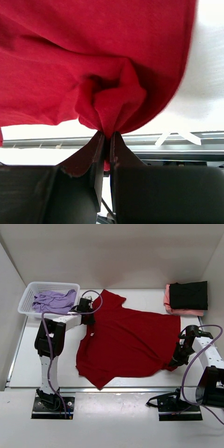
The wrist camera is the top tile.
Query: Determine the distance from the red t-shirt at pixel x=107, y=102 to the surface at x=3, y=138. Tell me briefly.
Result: Straight line: 34.5 cm.
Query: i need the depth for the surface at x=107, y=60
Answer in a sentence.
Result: It's 15.3 cm away.
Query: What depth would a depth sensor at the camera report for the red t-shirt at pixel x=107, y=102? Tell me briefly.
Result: 14.0 cm.
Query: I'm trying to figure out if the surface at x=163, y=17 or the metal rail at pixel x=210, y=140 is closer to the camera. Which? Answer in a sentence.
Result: It looks like the surface at x=163, y=17 is nearer.
